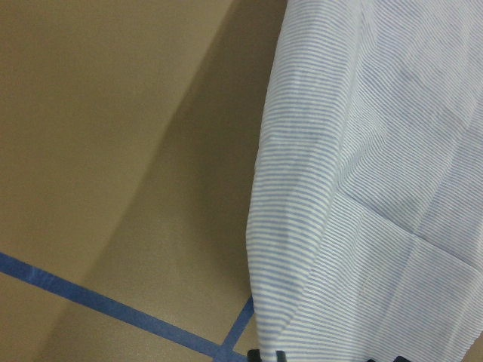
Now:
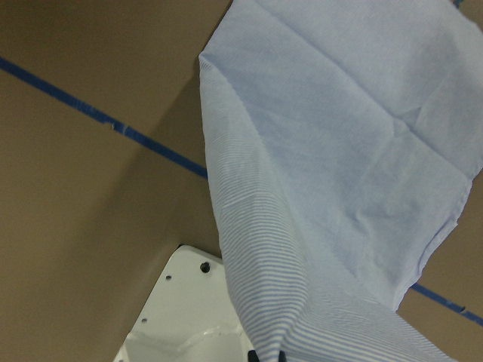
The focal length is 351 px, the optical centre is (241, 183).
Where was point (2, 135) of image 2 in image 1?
out of view
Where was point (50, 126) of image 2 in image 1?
out of view
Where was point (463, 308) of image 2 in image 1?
out of view
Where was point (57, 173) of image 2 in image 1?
out of view
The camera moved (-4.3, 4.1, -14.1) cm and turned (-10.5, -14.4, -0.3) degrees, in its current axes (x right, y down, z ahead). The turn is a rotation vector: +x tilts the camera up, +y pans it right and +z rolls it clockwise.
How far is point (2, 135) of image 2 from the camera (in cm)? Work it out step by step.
In image 1: out of view, so can't triangulate
Depth by eye ≈ 33.2 cm
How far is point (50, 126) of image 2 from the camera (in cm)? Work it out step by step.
In image 1: out of view, so can't triangulate
Depth by eye ≈ 33.8 cm
